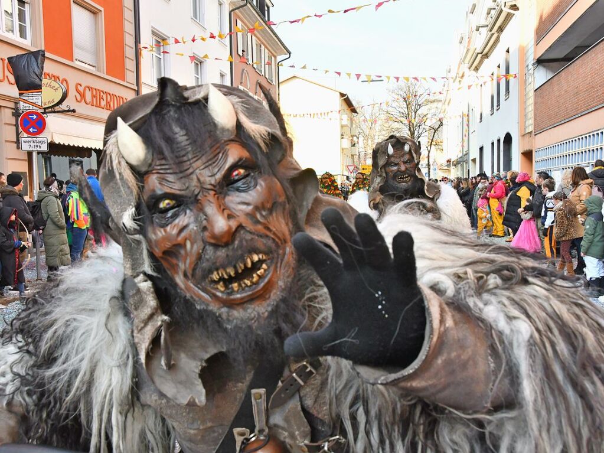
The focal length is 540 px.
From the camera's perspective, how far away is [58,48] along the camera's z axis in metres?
11.7

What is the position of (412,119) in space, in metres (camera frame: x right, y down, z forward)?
(6.39, -6.15, 31.14)

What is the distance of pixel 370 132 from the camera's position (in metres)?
42.1

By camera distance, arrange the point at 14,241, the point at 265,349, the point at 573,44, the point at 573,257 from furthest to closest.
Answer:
the point at 573,44 → the point at 573,257 → the point at 14,241 → the point at 265,349

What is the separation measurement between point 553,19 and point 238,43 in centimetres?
1360

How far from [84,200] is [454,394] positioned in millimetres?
1300

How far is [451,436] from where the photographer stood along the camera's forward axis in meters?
1.37

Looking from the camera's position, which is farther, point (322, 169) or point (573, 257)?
point (322, 169)

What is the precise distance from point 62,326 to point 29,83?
28.1ft

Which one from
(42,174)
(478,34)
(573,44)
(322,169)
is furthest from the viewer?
(322,169)

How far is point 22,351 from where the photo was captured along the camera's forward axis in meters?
1.83

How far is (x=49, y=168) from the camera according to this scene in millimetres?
11539

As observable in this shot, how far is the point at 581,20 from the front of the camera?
1257cm

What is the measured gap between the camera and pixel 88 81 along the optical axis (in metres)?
12.8

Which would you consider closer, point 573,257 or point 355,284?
point 355,284

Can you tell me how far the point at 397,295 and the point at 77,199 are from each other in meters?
8.18

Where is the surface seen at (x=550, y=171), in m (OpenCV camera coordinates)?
(6.79, -1.50, 14.79)

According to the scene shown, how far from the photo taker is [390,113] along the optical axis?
107ft

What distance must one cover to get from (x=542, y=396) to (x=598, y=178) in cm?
746

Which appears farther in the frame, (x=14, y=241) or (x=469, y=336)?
(x=14, y=241)

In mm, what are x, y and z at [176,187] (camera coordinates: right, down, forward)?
(-340, -105, 1465)

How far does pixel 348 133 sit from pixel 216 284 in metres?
55.4

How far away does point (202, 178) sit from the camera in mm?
1460
